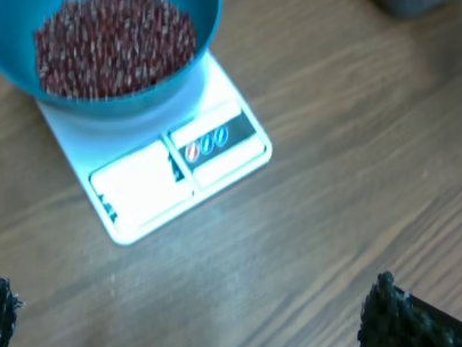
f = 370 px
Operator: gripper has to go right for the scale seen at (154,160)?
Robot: No.
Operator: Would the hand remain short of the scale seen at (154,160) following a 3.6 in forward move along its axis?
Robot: Yes.
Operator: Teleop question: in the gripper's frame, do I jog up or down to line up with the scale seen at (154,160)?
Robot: Down.
